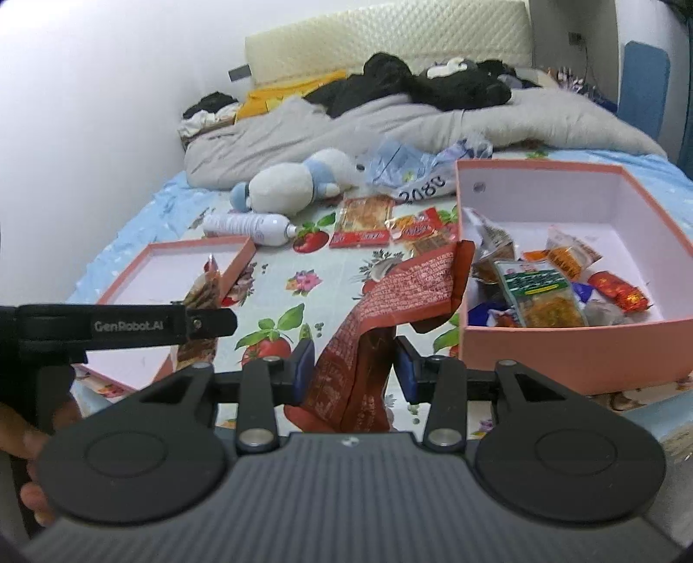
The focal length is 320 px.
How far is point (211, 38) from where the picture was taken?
67.01 inches

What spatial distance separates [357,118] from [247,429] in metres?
0.89

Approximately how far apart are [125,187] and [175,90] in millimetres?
825

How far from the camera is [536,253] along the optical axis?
1.287 ft

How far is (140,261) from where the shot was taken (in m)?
0.65

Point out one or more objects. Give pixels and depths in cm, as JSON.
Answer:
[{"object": "green-labelled pack", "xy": [537, 295], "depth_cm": 32.7}, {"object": "crumpled red snack packet", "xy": [390, 303], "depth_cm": 11.5}, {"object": "deep orange box", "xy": [563, 347], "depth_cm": 21.1}]

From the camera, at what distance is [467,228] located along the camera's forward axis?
41.6cm

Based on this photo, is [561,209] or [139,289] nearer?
[561,209]

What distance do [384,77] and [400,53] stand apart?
0.96 metres

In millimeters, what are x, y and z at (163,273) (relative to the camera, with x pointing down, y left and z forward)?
(12, 406, 606)

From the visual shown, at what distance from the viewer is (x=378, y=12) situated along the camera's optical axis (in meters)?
1.50

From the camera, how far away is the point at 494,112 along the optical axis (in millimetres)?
739

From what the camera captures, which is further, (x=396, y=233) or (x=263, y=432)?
(x=396, y=233)

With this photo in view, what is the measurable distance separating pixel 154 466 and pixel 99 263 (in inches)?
38.56

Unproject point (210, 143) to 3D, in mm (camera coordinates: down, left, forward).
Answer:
(-504, 573, 1137)

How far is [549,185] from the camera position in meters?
0.45

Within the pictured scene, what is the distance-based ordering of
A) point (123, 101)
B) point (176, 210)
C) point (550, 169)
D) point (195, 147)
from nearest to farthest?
point (550, 169) < point (176, 210) < point (195, 147) < point (123, 101)

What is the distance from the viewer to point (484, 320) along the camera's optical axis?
335 millimetres
